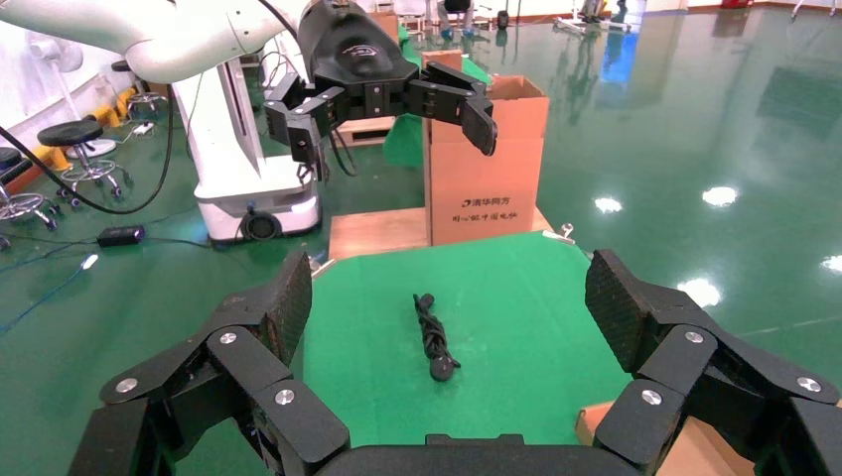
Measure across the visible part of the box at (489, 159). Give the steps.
True span: about 41.2 cm
Endpoints: (427, 161), (540, 158)
Span in the image = sqrt((540 - 427)^2 + (161 - 158)^2) = 113 px
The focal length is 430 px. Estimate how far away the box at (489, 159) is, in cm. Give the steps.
Depth = focal length * true span / span in the image = 430 * 41.2 / 113 = 156.8 cm
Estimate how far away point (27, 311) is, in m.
2.02
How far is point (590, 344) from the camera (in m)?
0.73
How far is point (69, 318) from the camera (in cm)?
198.0
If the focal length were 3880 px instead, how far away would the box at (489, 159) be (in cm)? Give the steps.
Depth = focal length * true span / span in the image = 3880 * 41.2 / 113 = 1414.7 cm
